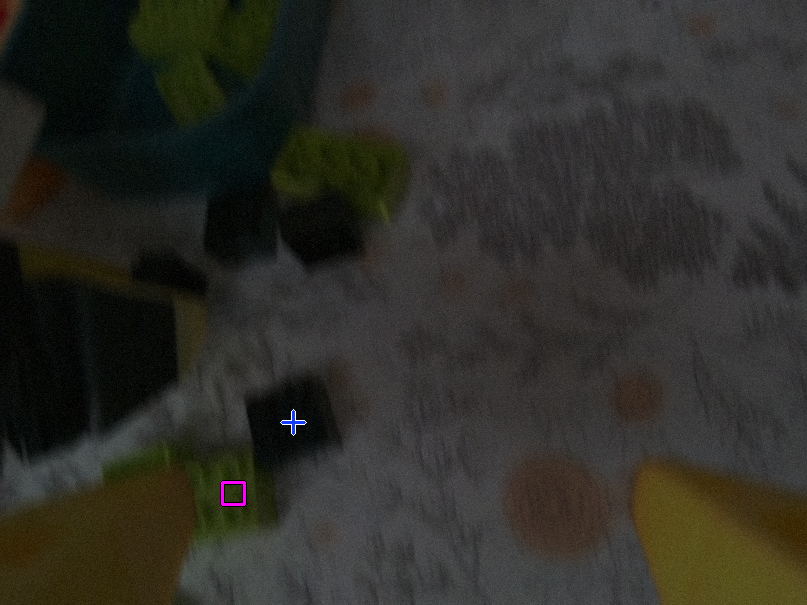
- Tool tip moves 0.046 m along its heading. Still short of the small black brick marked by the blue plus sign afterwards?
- Yes.
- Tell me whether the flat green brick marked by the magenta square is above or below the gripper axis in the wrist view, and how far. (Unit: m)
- Should be 0.081 m down.
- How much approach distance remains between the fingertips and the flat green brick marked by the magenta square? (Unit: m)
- Approx. 0.077 m.
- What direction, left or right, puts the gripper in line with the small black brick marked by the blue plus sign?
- My answer: left.
